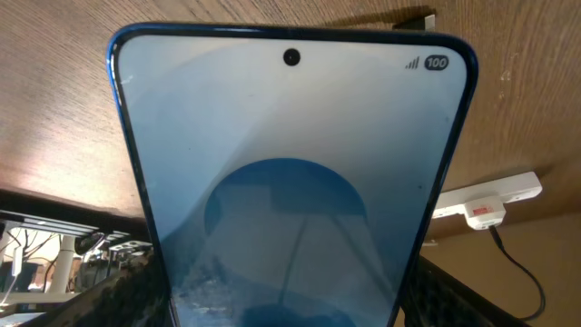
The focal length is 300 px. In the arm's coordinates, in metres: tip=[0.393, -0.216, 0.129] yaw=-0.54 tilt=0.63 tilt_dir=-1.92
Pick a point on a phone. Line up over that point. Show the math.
Phone: at (291, 123)
Where the gripper would land: (288, 268)
Gap right in the picture ≈ 0.004 m
Gap up in the picture ≈ 0.048 m
Picture right, in the arm's axes = (cos(yaw), sin(yaw)) = (cos(-0.54), sin(-0.54)) = (0.858, -0.514)
Picture up, in the arm's axes = (-sin(yaw), cos(yaw)) = (0.514, 0.858)
Move = gap right * picture right + gap up * picture up = 0.004 * (0.858, -0.514) + 0.048 * (0.514, 0.858) = (0.028, 0.039) m
Goal = tip + move = (0.393, -0.216) + (0.028, 0.039) = (0.421, -0.177) m
Distance to move = sqrt(0.028^2 + 0.039^2) = 0.048 m
Lined up already (within 0.02 m)? 0.048 >= 0.02, so no
